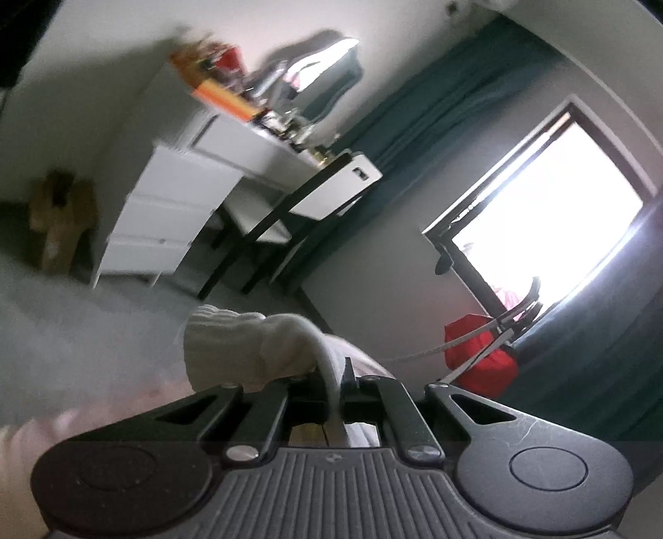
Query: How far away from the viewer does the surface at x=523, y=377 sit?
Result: In camera coordinates, the surface at x=523, y=377 has a depth of 136.4 cm.
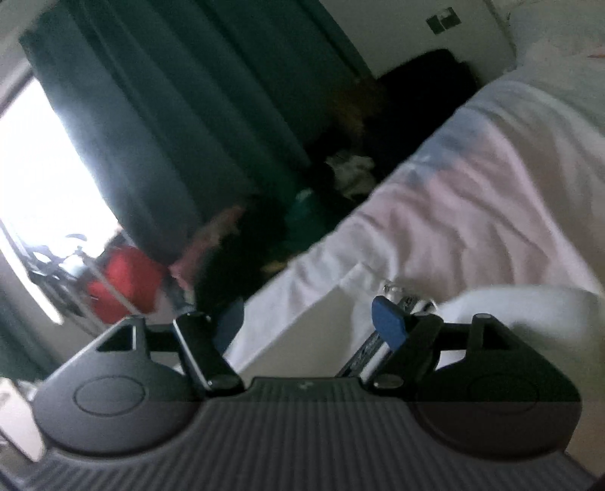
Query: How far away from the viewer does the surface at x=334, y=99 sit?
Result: In camera coordinates, the surface at x=334, y=99 has a depth of 130.7 cm.
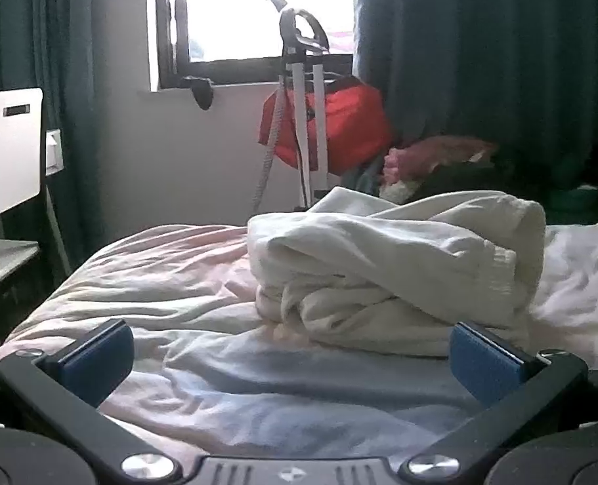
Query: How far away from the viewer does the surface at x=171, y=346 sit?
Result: In camera coordinates, the surface at x=171, y=346 has a depth of 50.5 cm.
